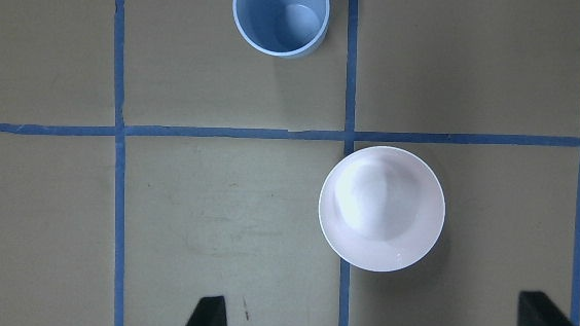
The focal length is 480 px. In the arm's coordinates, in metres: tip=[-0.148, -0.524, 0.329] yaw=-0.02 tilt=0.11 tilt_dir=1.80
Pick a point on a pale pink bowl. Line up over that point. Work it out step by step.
Pale pink bowl: pixel (382, 209)
Going straight down, the gripper lands at: (355, 187)
Offset right in the picture ≈ 0.026 m
Offset up in the picture ≈ -0.022 m
Picture right, in the arm's axes = (cos(yaw), sin(yaw)) = (cos(-0.02), sin(-0.02)) = (1.000, -0.020)
Picture up, in the arm's axes = (-sin(yaw), cos(yaw)) = (0.020, 1.000)
Move = offset right × picture right + offset up × picture up = 0.026 × (1.000, -0.020) + (-0.022) × (0.020, 1.000) = (0.026, -0.023) m
Goal = tip + move = (-0.148, -0.524) + (0.026, -0.023) = (-0.122, -0.547) m
Distance to move = √(0.026² + (-0.023)²) = 0.035 m
Lined up before moving (within 0.02 m)? 0.035 ≥ 0.02, so no
